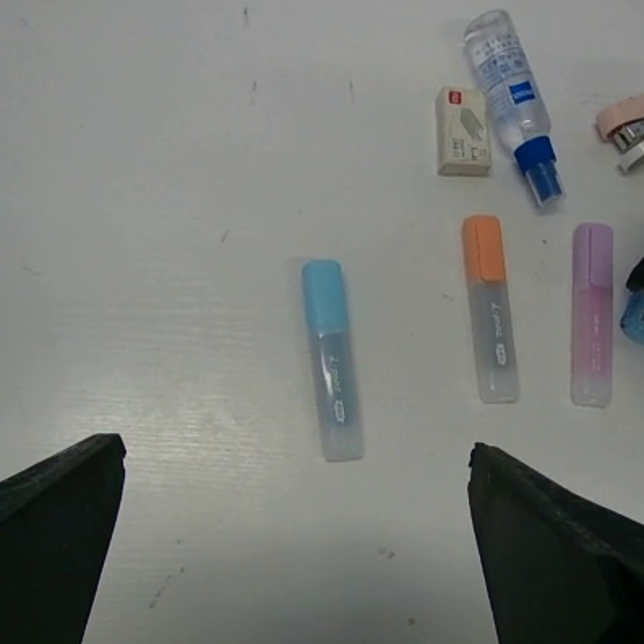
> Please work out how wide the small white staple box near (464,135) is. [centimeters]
3.4
